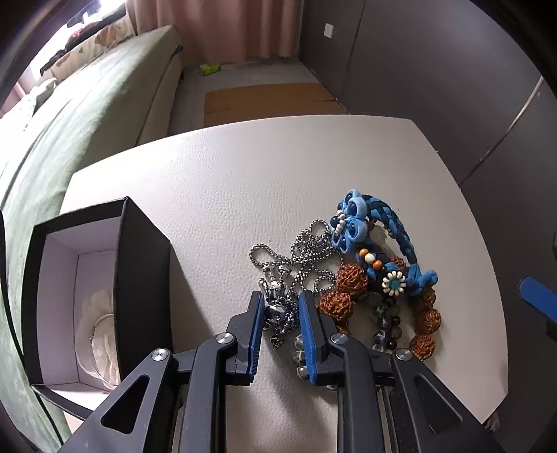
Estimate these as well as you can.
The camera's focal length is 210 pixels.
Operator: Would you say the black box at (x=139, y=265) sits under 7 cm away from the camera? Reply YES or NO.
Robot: NO.
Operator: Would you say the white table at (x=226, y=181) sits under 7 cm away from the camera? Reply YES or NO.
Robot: NO.
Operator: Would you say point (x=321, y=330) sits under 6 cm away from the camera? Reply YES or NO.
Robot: NO.
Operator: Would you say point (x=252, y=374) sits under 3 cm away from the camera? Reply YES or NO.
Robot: NO.
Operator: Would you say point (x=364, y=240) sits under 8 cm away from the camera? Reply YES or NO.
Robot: NO.
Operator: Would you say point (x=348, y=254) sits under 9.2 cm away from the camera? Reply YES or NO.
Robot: NO.
